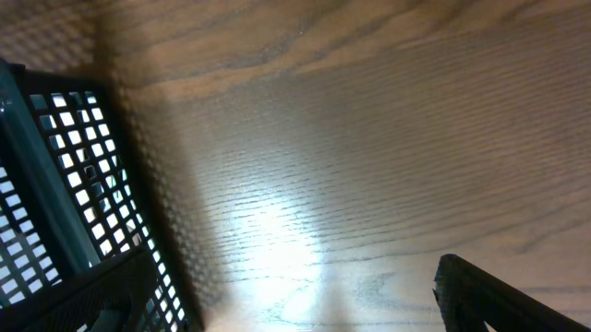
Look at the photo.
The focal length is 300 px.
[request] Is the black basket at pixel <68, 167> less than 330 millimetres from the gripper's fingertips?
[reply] yes
